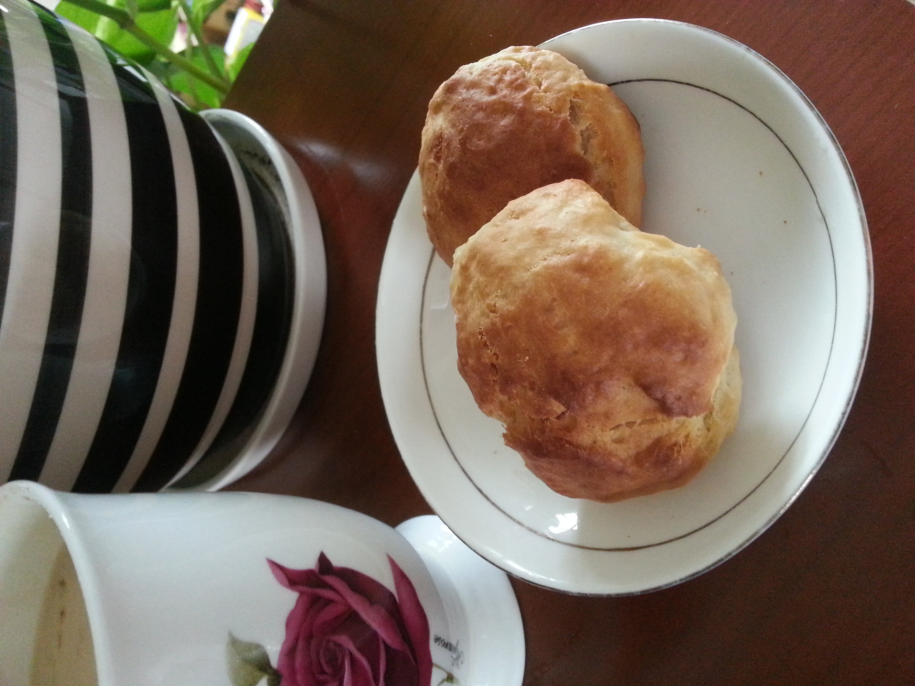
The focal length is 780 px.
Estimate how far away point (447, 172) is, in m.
0.232
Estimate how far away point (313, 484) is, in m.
0.284
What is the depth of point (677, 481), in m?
0.201
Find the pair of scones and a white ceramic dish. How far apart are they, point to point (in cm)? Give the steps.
Pair of scones: at (573, 282), depth ≈ 18.9 cm
White ceramic dish: at (770, 266), depth ≈ 20.6 cm
Gap across the image ≈ 5.5 cm
Depth gap = 20.6 − 18.9 = 1.7 cm
Straight-line distance = √(gap across the image² + depth gap²) = √(5.5² + 1.7²) = 5.8 cm
